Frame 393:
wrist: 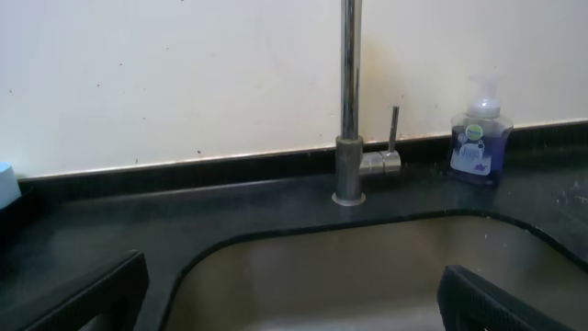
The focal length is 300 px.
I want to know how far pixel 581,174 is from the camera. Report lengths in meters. Depth: 0.55 metres.
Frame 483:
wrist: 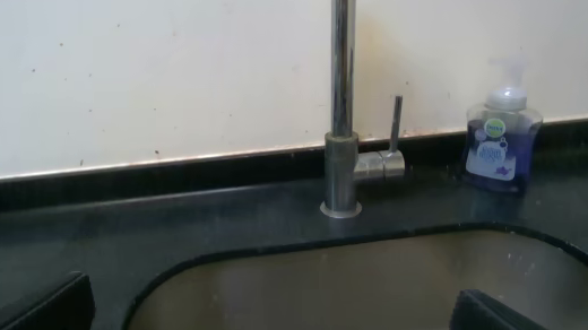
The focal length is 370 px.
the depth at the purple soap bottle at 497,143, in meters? The purple soap bottle at 497,143 sits about 0.54 metres away.
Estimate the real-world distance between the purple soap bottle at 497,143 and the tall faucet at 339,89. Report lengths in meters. Roughly 0.26 metres.
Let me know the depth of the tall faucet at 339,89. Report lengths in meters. That's 0.45 metres.
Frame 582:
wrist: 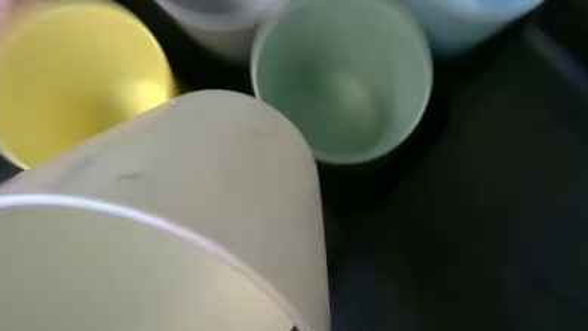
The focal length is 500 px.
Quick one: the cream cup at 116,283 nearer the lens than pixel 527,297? Yes
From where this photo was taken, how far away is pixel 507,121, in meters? That's 0.33 metres.
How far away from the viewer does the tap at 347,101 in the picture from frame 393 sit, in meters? The depth is 0.45 metres.
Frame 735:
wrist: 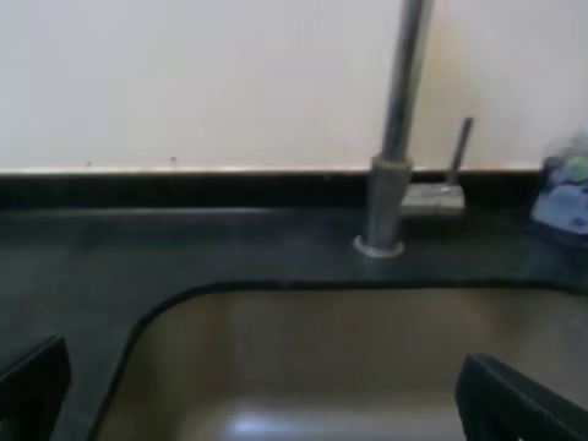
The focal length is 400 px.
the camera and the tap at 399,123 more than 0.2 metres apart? Yes
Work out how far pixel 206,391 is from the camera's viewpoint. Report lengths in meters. About 0.36 metres from the camera.
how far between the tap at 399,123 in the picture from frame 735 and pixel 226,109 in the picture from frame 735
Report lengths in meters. Looks like 0.22 metres.
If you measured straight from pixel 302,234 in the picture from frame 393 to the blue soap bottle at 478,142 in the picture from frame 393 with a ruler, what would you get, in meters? Around 0.35 metres, point to point.
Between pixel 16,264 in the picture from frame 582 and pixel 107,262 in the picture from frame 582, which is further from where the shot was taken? The more distant is pixel 107,262 in the picture from frame 582.
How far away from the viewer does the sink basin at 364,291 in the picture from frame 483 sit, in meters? Roughly 0.43 metres.
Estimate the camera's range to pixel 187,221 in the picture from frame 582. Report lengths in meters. 0.07 metres.
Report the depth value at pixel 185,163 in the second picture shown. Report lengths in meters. Roughly 0.56 metres.
